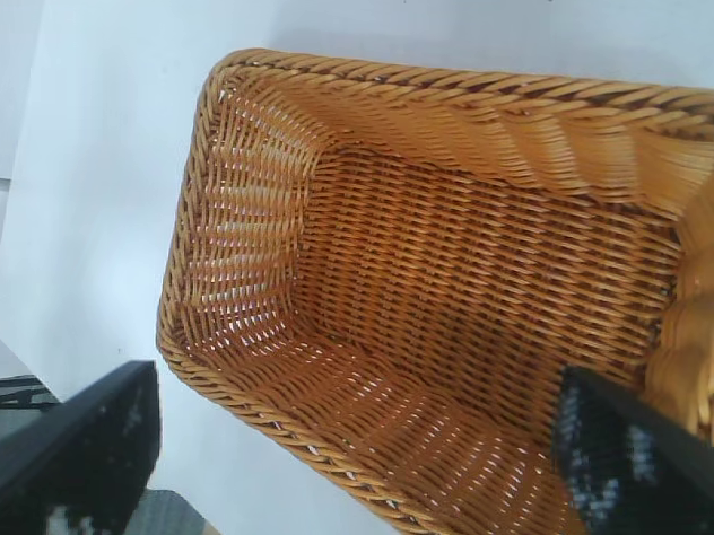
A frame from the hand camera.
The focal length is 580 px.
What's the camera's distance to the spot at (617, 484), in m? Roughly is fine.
The depth is 0.10 metres.
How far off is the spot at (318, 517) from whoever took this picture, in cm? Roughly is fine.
It's about 37 centimetres away.
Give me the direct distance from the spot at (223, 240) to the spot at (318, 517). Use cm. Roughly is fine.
They're about 18 centimetres apart.
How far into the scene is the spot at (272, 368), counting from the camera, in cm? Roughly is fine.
Depth: 33 centimetres.
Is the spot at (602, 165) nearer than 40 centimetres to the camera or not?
Yes
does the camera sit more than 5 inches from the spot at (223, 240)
Yes
